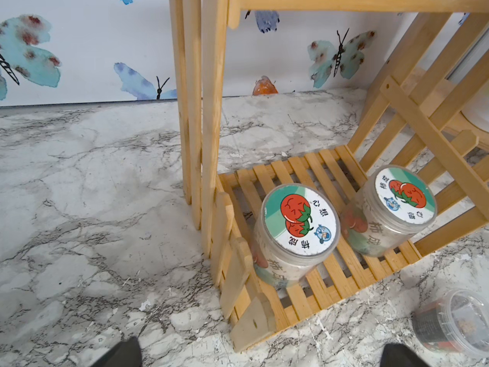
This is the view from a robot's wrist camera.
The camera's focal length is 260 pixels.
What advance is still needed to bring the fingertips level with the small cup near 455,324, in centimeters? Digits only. 14.4
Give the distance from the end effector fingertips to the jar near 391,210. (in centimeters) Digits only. 24.5
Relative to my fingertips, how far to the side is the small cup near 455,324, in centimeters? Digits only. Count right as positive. 22.2
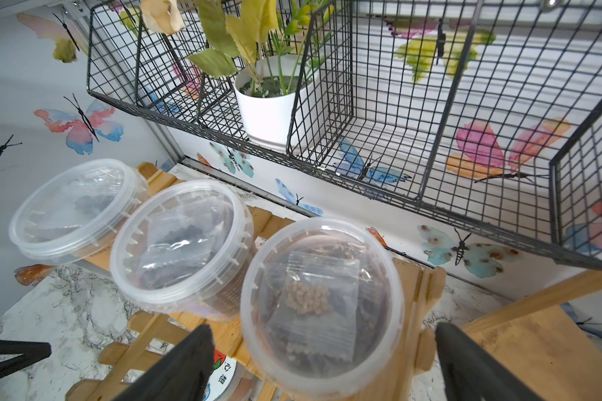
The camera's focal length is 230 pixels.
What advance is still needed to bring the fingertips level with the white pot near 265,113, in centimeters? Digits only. 17.0
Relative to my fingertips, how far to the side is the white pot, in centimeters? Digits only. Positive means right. -5.2
